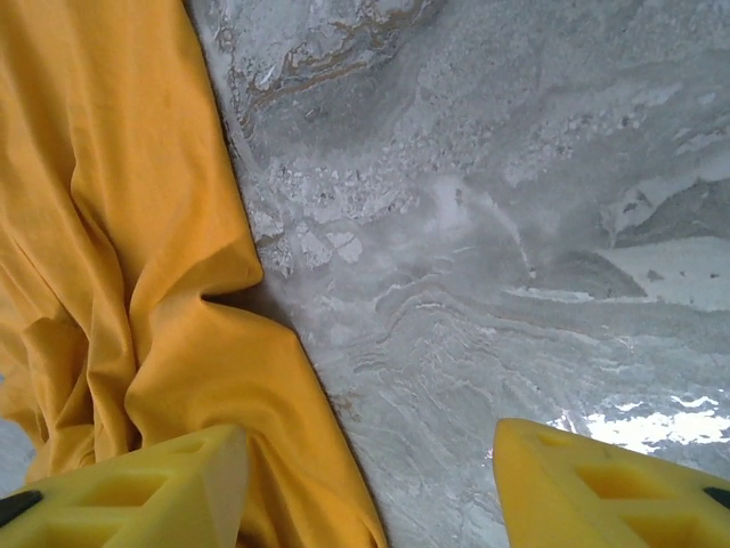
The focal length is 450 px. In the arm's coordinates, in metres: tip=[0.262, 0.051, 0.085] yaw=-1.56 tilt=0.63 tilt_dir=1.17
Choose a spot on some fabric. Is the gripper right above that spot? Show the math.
Fabric: at (122, 217)
Spot straight below the gripper: (487, 340)
Error right in the image ≈ -0.203 m
Error up in the image ≈ 0.038 m
Image right, in the arm's axes = (cos(yaw), sin(yaw)) = (cos(-1.56), sin(-1.56)) = (0.011, -1.000)
Image up, in the arm's axes = (-sin(yaw), cos(yaw)) = (1.000, 0.011)
Move = error right × image right + error up × image up = -0.203 × (0.011, -1.000) + 0.038 × (1.000, 0.011) = (0.036, 0.203) m
New position = tip + move = (0.262, 0.051) + (0.036, 0.203) = (0.298, 0.254) m
Length of the move = √(0.036² + 0.203²) = 0.206 m
Lined up (within 0.02 m)? 0.206 ≥ 0.02, so no
